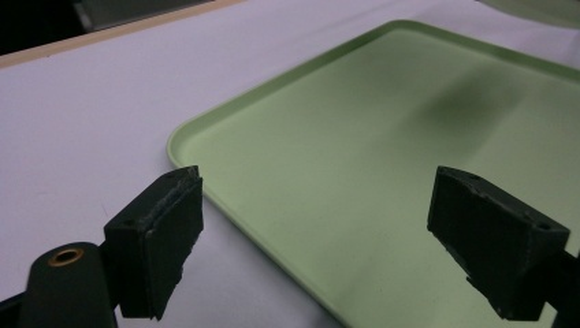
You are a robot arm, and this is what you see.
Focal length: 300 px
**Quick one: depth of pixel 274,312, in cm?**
Approx. 15.7 cm

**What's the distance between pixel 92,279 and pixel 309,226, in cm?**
Approx. 14.6 cm

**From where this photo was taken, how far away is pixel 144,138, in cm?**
Approx. 24.7 cm

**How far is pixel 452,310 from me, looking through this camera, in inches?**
Approx. 6.2 in

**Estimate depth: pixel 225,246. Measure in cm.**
Approx. 18.2 cm

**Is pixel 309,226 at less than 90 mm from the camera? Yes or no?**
No

